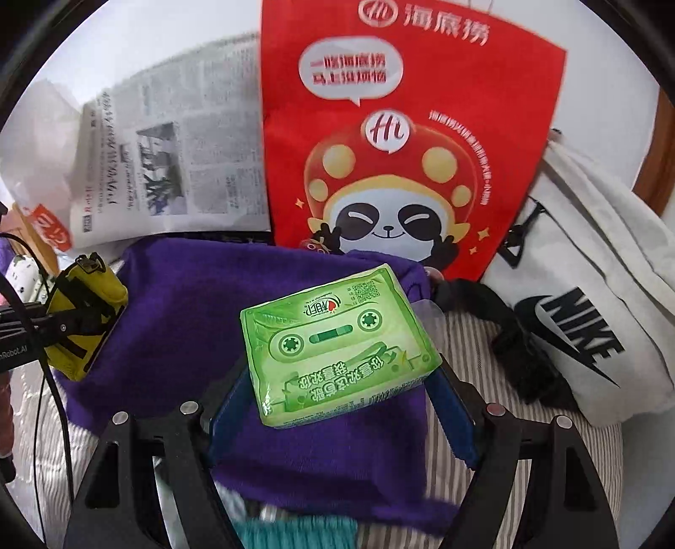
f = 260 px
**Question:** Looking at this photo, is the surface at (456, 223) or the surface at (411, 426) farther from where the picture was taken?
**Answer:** The surface at (456, 223)

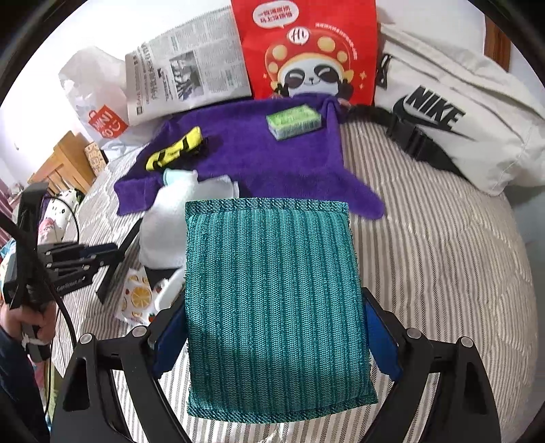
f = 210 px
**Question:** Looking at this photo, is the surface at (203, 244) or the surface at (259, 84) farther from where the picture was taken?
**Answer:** The surface at (259, 84)

